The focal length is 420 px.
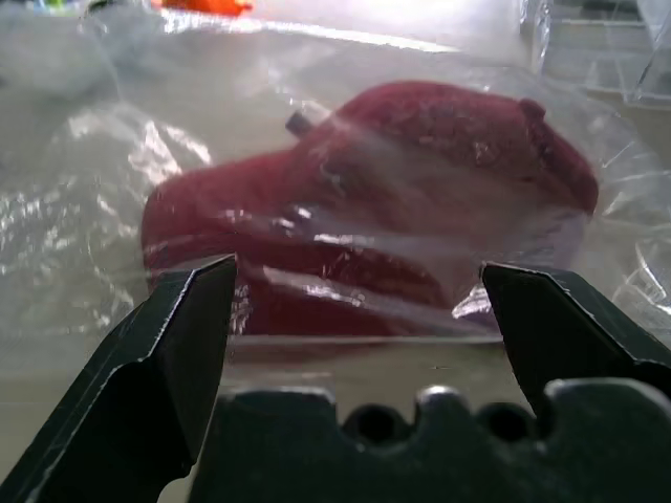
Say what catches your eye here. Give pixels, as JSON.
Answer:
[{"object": "cap", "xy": [367, 210]}]

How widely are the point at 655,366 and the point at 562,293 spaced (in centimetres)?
1.7

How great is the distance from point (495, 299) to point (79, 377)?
0.083m

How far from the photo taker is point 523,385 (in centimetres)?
8.4

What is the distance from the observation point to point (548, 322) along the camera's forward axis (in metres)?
0.074

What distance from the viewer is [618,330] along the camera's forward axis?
2.46 inches

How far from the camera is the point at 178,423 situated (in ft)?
0.204

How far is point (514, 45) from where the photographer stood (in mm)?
257

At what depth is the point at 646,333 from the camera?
0.203 ft

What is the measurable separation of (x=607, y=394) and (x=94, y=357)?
0.230 ft

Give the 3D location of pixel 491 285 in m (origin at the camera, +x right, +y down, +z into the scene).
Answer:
(0.038, 0.008, 0.097)

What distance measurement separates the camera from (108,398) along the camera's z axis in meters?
0.056

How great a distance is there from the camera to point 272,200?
5.56 inches

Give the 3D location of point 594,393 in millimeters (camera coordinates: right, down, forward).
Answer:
(34, 18, 53)

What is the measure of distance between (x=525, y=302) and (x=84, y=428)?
0.078 meters
